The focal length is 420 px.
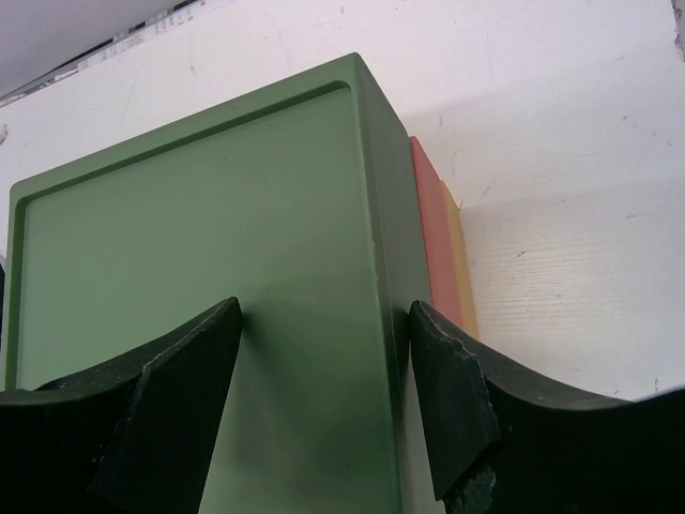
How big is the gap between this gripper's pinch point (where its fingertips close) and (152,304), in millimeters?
70

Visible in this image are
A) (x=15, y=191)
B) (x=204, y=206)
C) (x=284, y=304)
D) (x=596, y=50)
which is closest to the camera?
(x=284, y=304)

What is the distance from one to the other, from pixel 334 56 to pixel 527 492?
427mm

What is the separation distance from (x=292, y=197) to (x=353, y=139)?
2.8cm

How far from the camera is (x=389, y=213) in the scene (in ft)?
0.465

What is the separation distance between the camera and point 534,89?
33.2cm

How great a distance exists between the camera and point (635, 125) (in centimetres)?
30.2

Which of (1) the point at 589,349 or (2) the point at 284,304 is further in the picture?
(1) the point at 589,349

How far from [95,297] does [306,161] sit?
11.1 cm

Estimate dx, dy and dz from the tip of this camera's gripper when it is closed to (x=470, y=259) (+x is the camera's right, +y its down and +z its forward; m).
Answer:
(0.108, -0.020, 0.186)

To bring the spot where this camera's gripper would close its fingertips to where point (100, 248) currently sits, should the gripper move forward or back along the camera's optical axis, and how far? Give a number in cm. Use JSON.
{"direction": "forward", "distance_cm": 3.2}

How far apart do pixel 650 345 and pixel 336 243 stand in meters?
0.263

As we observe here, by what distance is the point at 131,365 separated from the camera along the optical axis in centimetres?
8.6

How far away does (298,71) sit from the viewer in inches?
16.90

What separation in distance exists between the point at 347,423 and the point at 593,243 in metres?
0.261

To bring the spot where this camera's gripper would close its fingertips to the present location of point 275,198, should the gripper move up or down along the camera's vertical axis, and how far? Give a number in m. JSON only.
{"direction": "up", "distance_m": 0.039}

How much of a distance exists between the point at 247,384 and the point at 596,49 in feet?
1.163

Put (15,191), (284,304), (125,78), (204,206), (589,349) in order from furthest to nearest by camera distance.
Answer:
(125,78)
(589,349)
(15,191)
(204,206)
(284,304)

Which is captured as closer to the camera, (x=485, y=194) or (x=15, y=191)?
(x=15, y=191)

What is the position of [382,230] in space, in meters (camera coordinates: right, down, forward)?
(0.012, -0.010, 0.132)

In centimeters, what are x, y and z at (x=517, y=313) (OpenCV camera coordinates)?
(13.2, 3.8, 31.6)

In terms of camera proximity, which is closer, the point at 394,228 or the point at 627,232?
the point at 394,228

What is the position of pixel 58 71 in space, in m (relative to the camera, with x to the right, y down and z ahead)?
(-0.437, -0.295, 0.637)

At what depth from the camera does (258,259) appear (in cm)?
14.6

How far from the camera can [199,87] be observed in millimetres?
483

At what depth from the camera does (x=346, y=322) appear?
0.421 feet

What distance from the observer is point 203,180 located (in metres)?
0.163
